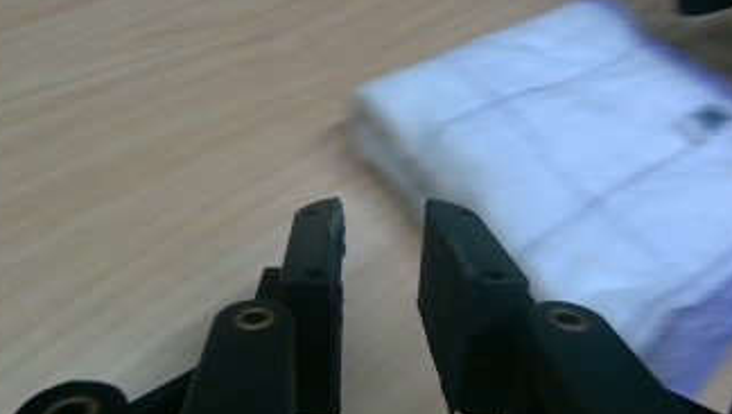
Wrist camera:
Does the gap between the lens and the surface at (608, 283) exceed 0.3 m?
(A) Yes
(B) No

B

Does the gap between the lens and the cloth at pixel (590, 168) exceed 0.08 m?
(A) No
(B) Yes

B

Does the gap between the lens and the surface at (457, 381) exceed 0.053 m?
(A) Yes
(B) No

A

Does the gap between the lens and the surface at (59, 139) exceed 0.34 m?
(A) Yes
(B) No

B

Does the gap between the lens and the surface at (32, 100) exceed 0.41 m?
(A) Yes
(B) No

B

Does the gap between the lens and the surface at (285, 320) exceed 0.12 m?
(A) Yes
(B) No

B

